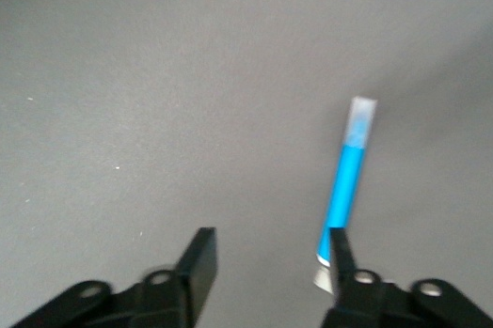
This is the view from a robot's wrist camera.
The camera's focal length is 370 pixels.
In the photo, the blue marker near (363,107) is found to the right of the gripper.
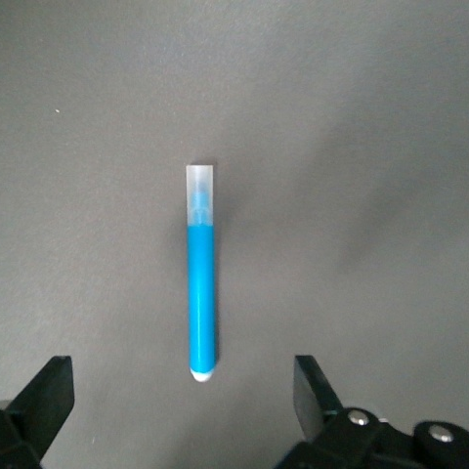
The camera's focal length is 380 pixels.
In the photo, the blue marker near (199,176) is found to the right of the gripper.
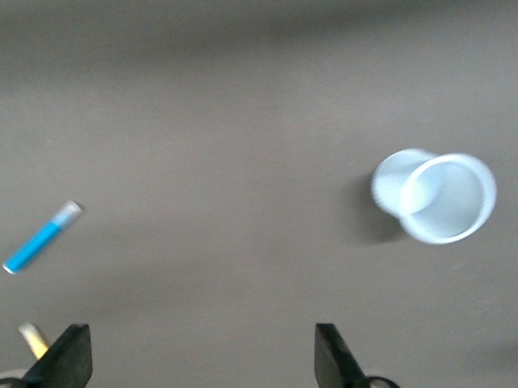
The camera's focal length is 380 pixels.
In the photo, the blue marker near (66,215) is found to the left of the gripper.
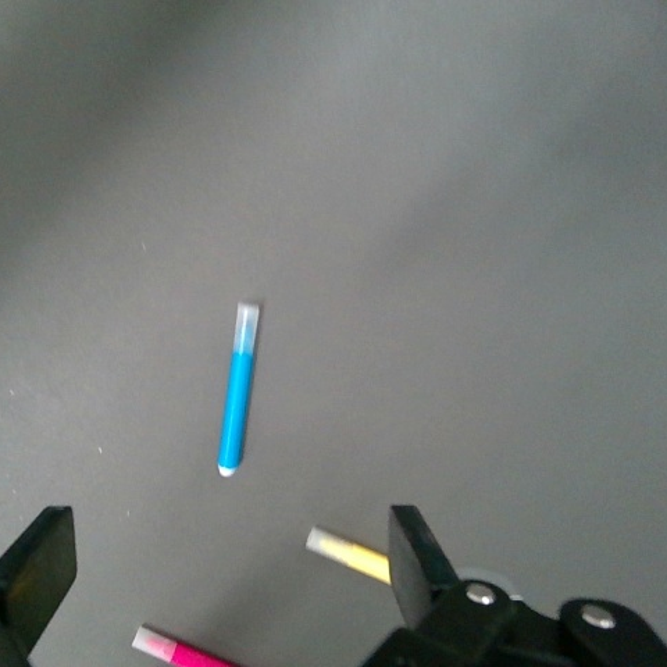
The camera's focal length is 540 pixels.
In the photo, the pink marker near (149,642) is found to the left of the gripper.
